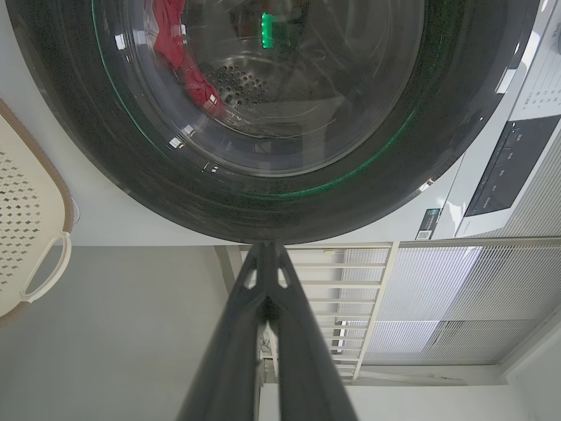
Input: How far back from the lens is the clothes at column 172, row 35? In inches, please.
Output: Around 14.3 in
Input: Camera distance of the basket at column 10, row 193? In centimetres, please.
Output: Around 40.7 cm
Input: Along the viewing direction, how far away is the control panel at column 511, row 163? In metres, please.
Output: Around 0.409 m
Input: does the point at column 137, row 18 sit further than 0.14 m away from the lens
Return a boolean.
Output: True
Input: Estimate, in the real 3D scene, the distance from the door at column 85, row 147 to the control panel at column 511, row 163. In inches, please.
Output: Around 22.4 in
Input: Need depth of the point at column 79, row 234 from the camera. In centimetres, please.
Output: Around 48.5 cm
